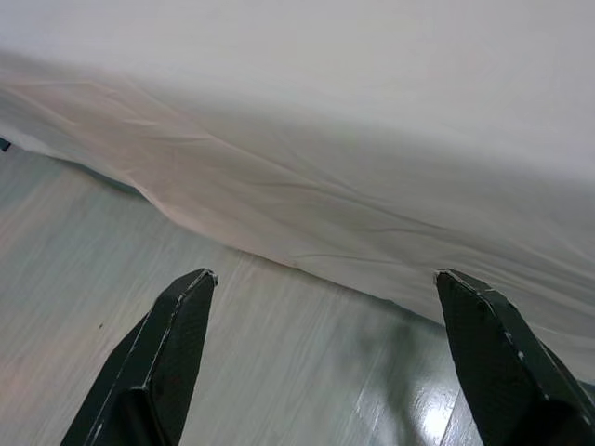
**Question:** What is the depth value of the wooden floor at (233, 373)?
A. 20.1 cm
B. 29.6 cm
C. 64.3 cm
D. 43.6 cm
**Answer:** C.

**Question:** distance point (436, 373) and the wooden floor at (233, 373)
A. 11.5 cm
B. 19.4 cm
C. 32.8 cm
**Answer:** C.

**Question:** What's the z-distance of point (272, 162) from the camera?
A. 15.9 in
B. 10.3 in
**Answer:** B.

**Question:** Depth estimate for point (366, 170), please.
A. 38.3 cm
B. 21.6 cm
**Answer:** B.

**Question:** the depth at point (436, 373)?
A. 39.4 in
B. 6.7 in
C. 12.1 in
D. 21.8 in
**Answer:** D.

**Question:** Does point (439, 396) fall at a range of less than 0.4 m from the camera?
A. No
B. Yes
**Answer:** A.

